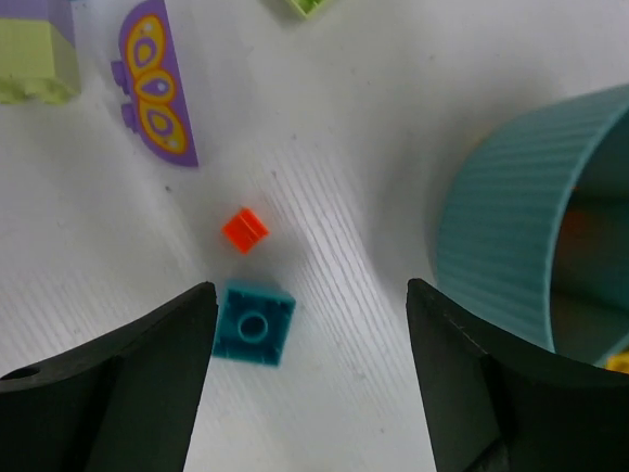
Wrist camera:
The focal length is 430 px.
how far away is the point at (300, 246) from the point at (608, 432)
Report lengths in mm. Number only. 173
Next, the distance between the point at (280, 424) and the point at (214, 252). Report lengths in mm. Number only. 96
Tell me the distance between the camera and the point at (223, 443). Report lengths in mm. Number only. 214
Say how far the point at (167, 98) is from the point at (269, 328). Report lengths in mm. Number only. 106
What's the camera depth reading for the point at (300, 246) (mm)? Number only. 214
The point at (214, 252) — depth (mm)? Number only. 203
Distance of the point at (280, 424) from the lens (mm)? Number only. 221
